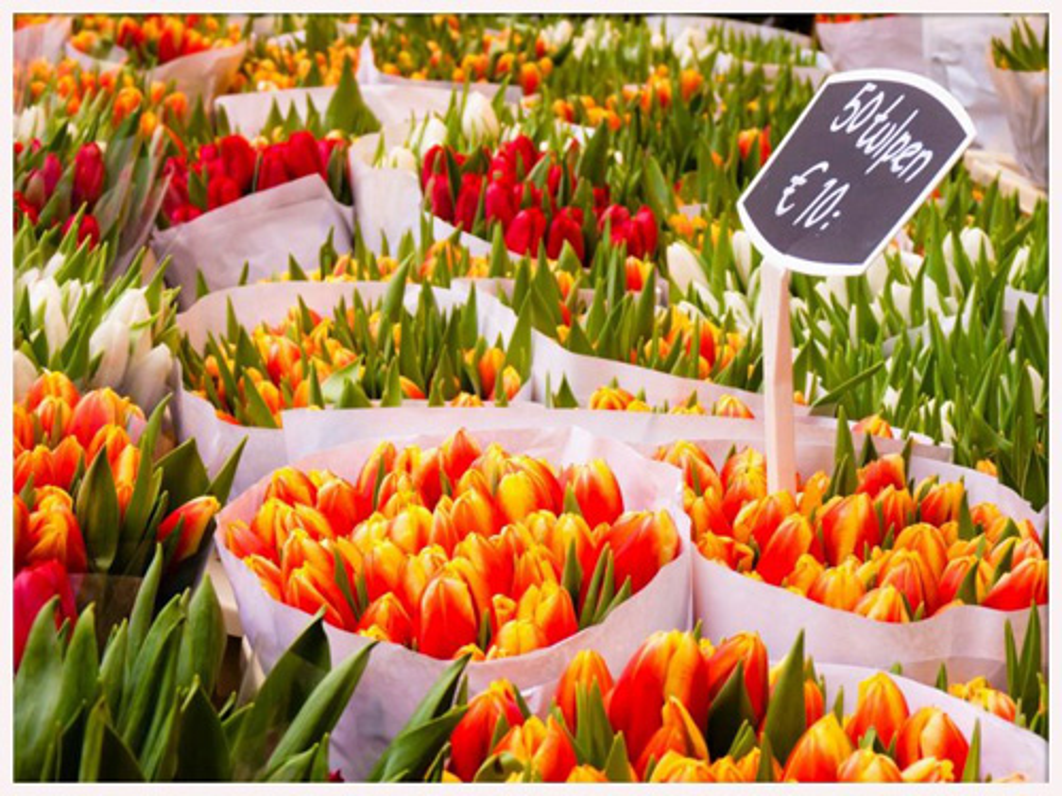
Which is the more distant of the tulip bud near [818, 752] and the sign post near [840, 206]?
The sign post.
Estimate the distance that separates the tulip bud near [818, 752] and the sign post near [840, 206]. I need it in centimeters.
37.5 centimeters.
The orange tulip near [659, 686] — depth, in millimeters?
1208 millimeters.
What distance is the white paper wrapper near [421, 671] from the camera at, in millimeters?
1225 millimeters.
